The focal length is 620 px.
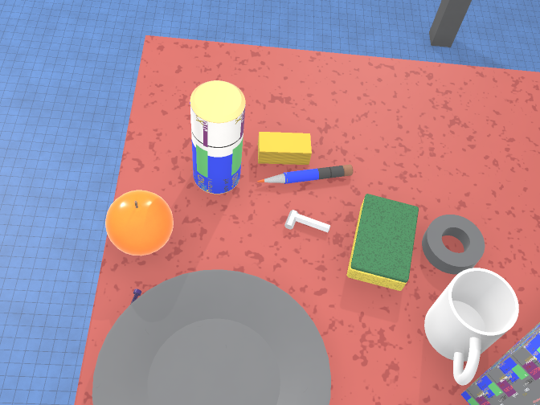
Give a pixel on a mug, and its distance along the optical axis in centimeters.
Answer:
(478, 309), 63.6 centimeters

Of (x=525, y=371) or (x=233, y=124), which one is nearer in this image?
(x=525, y=371)

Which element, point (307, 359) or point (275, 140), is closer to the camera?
point (307, 359)

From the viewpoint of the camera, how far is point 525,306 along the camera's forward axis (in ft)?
2.140

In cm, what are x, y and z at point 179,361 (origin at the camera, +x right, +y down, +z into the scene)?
(-8.6, 15.1, 58.9)

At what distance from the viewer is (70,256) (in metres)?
1.507

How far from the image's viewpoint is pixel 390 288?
64.7 centimetres

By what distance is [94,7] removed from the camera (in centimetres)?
195.7

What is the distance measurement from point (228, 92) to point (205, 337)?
23.9cm

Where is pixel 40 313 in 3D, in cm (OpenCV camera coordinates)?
(-52.0, 25.3, 142.7)

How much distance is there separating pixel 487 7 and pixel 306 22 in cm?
66.1

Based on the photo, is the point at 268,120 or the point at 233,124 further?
the point at 268,120

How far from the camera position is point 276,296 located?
24.28 inches

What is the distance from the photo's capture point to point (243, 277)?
62.4cm

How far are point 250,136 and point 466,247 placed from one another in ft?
0.928

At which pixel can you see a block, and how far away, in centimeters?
[284,148], 70.7 centimeters

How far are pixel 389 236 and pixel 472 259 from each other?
94 mm

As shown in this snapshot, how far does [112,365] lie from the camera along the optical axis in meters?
0.571

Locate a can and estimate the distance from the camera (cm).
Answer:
(217, 135), 60.0 cm

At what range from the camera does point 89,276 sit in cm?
148.3
